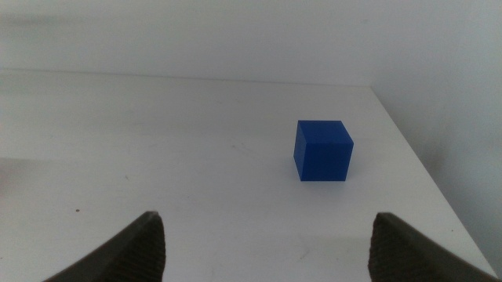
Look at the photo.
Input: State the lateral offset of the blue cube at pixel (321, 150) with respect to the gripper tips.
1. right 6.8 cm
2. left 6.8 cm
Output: 1
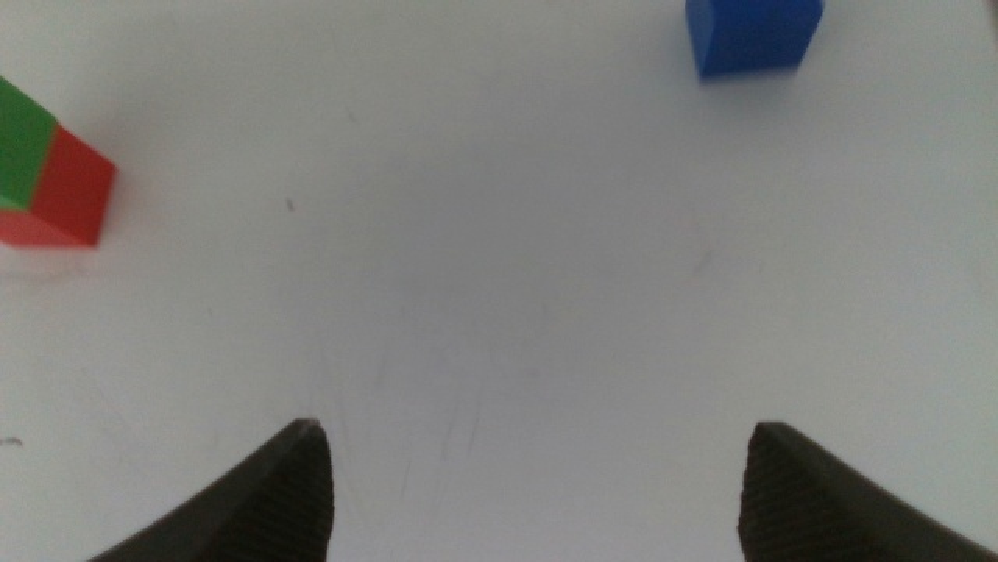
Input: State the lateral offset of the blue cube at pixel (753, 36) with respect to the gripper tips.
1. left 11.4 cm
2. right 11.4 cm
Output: 2
